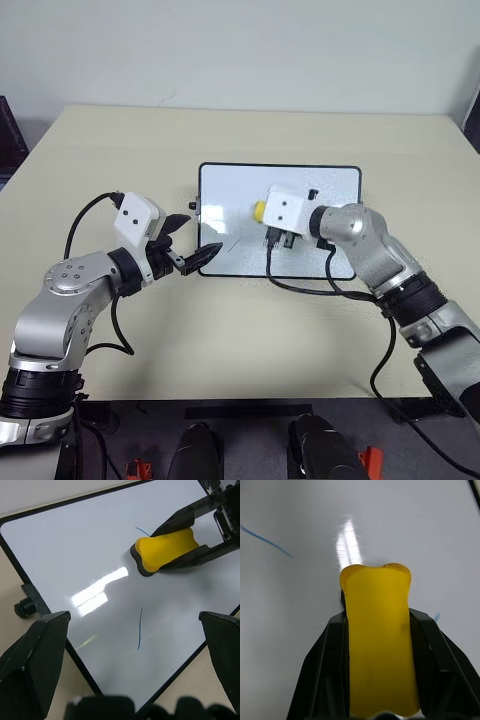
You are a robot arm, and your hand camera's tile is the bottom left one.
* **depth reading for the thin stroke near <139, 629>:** 18.2 cm
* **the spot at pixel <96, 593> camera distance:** 17.4 cm
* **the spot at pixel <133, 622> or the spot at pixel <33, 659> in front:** the spot at pixel <33, 659>
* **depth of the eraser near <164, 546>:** 19.8 cm
